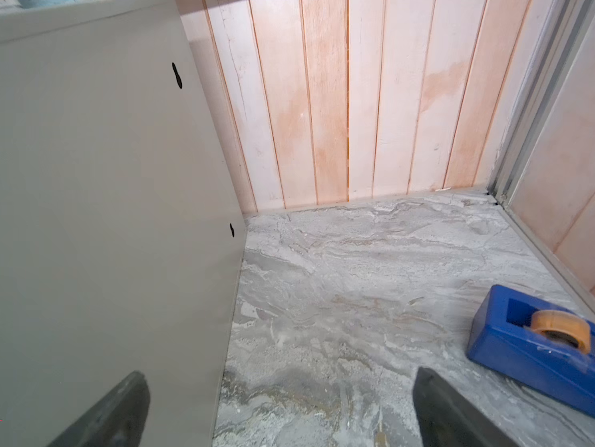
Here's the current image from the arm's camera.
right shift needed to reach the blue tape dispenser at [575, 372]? Yes.
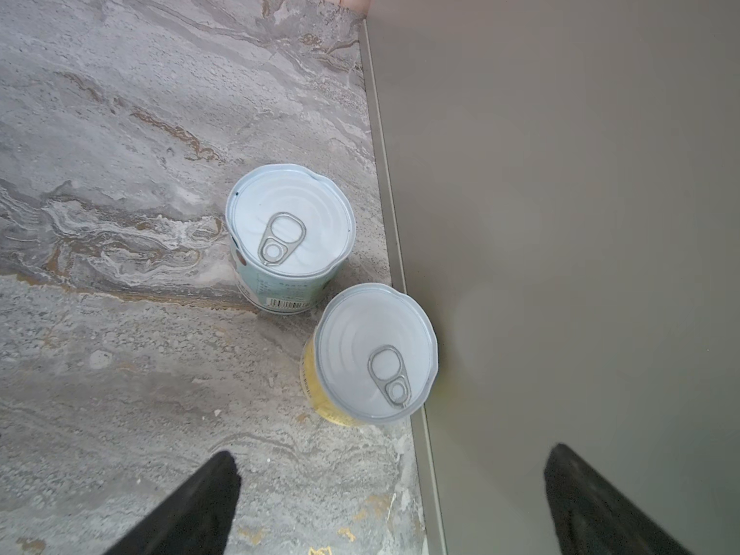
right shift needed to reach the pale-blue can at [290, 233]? No.
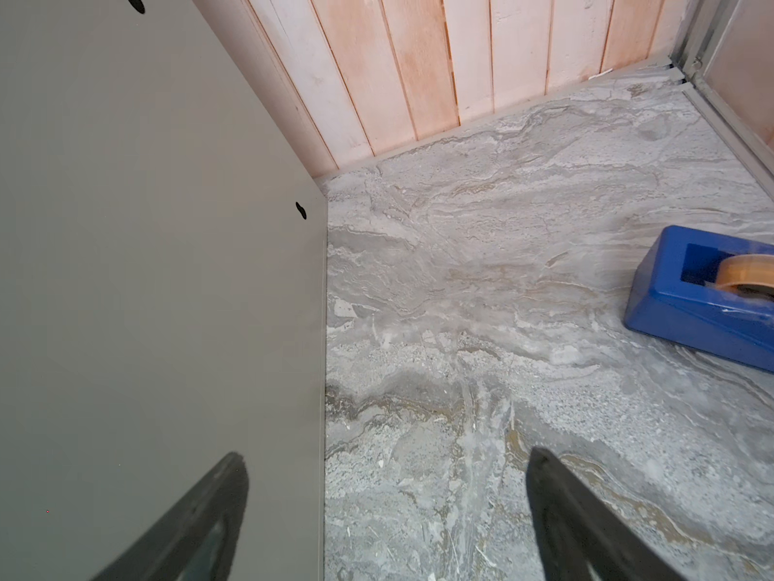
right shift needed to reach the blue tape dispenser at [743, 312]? Yes.
